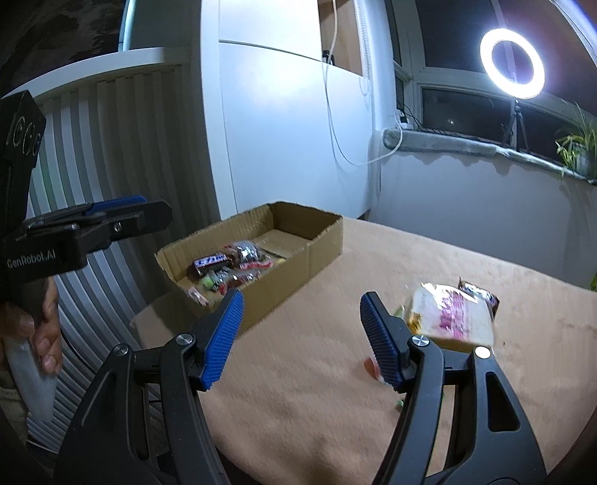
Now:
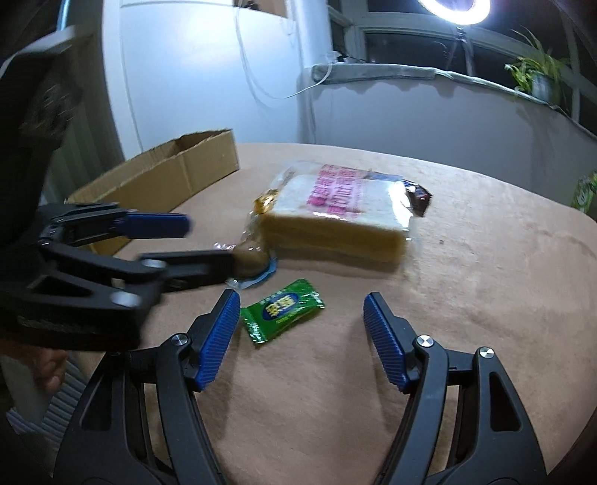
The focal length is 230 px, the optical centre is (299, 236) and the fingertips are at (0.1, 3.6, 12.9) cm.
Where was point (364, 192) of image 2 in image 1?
[470, 315]
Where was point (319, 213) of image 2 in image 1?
[447, 335]
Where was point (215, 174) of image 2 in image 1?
[326, 260]
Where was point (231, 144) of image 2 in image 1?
[341, 232]
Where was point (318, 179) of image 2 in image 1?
[442, 303]
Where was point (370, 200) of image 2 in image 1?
[474, 322]
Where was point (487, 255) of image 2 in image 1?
[529, 351]
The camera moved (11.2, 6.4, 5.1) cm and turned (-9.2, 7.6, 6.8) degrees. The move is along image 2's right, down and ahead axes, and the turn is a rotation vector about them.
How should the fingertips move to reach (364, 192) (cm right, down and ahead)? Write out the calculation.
In image 1: (470, 315)
Lens distortion: too large to triangulate
Depth by eye ≈ 16.5 cm
Right of the camera = (x - centre x) · depth / focal length = (364 - 299) · 16.5 / 230 = 4.7 cm
Down from the camera = (y - centre y) · depth / focal length = (192 - 236) · 16.5 / 230 = -3.2 cm
From the fingertips = (right, down, depth) - fingertips = (4.7, -3.2, 16.5) - (0.1, 3.6, 12.9) = (4.6, -6.8, 3.6) cm
Between the fingers? no
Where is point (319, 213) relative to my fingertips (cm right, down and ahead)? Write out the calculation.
In image 1: (447, 335)
Lens distortion: too large to triangulate
Depth by eye ≈ 14.8 cm
Right of the camera = (x - centre x) · depth / focal length = (319 - 299) · 14.8 / 230 = 1.3 cm
Down from the camera = (y - centre y) · depth / focal length = (213 - 236) · 14.8 / 230 = -1.5 cm
From the fingertips = (right, down, depth) - fingertips = (1.3, -1.5, 14.8) - (0.1, 3.6, 12.9) = (1.2, -5.1, 1.9) cm
Between the fingers? no
